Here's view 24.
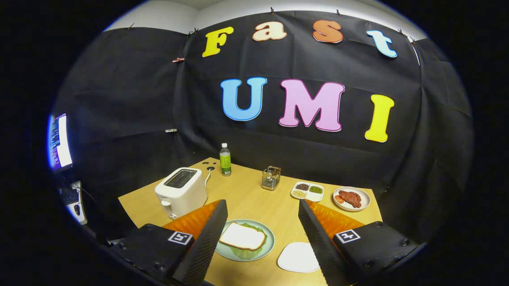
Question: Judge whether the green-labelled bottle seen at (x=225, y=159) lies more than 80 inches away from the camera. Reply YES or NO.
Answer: NO

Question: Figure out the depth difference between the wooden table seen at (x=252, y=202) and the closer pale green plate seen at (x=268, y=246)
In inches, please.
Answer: ~10.5 inches

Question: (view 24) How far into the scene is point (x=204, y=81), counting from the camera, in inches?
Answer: ~38.2 inches

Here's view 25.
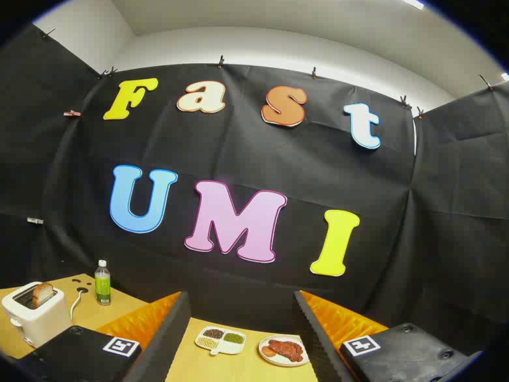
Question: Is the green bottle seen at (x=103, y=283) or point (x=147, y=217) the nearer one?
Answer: The green bottle seen at (x=103, y=283)

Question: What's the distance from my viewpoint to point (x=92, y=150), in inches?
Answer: ~33.5 inches

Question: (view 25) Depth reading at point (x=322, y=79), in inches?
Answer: ~36.1 inches

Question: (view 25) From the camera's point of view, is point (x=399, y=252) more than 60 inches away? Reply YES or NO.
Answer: NO

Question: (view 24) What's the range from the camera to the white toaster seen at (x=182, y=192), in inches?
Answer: ~15.6 inches

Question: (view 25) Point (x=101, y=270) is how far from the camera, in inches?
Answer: ~22.8 inches

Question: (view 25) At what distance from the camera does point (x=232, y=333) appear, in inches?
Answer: ~22.4 inches

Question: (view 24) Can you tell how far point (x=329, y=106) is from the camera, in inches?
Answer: ~26.5 inches

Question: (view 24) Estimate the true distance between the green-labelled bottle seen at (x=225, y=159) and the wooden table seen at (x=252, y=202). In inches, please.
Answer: ~12.9 inches

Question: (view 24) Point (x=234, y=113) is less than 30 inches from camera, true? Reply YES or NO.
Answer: NO

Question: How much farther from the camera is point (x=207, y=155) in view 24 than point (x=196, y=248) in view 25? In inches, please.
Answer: 14.8 inches

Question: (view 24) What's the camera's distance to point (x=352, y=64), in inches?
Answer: ~21.6 inches

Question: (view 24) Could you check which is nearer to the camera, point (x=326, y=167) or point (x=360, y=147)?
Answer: Point (x=360, y=147)

